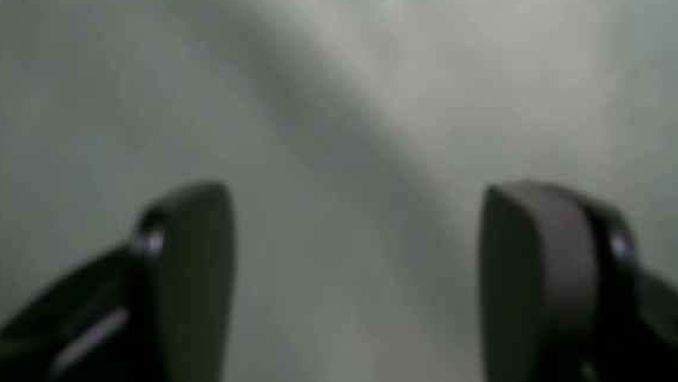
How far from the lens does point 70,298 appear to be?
0.273 feet

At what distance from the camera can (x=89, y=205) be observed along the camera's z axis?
0.245 meters

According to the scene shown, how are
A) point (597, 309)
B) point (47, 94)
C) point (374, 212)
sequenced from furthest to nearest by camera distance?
point (47, 94) > point (374, 212) > point (597, 309)

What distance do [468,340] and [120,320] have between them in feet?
0.467

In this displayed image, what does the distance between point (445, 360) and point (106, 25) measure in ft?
0.655

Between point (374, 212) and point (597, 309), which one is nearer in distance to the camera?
point (597, 309)

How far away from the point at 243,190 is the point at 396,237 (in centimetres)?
6.0

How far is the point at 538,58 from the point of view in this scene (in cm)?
24.6

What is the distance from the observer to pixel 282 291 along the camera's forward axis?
0.218m

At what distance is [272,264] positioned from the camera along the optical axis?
22.4 cm

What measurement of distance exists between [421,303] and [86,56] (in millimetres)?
175

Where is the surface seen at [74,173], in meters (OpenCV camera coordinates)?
(-0.101, -0.006, 0.253)

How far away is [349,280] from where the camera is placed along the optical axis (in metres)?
0.216

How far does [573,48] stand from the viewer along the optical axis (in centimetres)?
24.6

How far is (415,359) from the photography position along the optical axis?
7.90 inches

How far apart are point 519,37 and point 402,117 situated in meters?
0.056

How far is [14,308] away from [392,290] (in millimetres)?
135

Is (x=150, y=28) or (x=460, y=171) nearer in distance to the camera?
(x=460, y=171)

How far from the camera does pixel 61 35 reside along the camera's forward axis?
28.5cm

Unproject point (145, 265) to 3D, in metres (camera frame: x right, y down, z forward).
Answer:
(-0.025, 0.010, 0.084)

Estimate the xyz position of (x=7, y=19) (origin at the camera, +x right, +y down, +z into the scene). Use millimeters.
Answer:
(-144, -73, 294)

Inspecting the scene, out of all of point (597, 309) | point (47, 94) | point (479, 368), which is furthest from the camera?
point (47, 94)

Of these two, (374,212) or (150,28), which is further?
(150,28)
